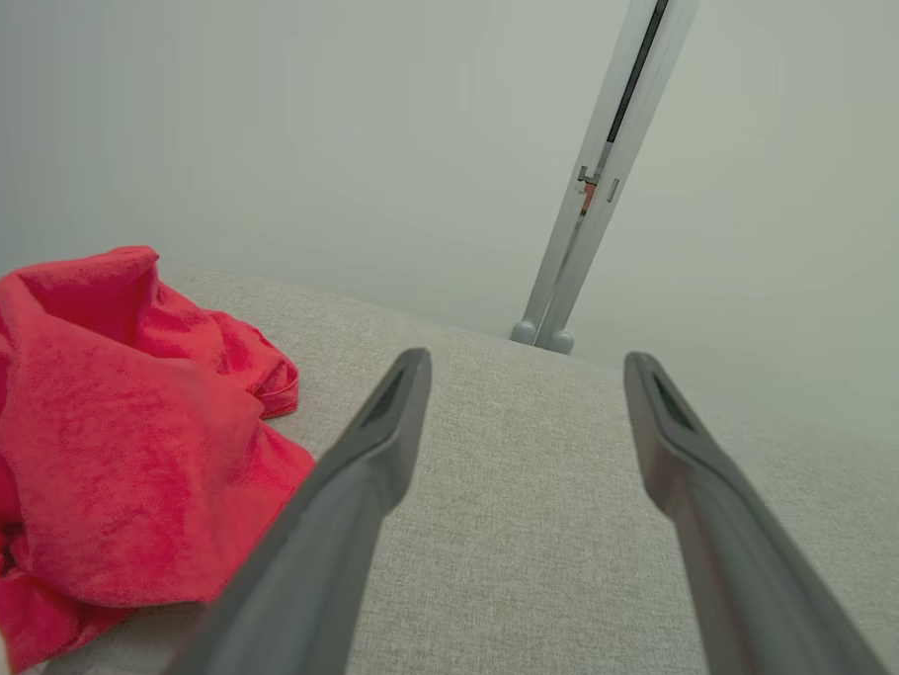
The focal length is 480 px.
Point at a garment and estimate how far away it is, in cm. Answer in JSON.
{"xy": [67, 435], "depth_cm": 15.0}
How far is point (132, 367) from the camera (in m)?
0.171
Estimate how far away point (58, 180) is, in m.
0.688
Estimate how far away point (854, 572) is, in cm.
32.3
